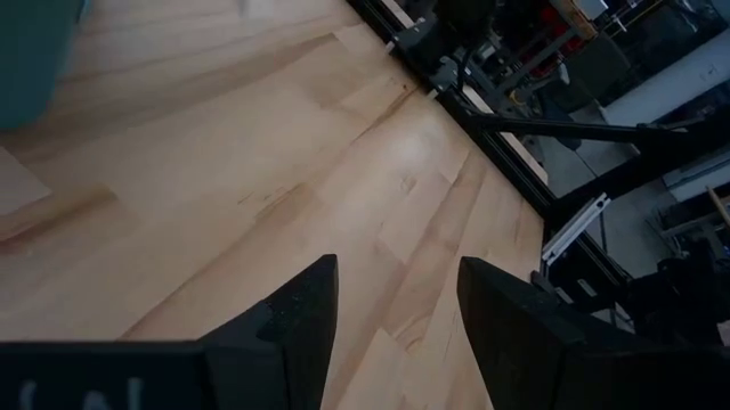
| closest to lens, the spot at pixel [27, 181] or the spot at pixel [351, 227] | spot at pixel [27, 181] |
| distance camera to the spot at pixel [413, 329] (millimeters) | 345 |
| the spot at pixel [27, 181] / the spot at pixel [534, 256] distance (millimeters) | 595 |
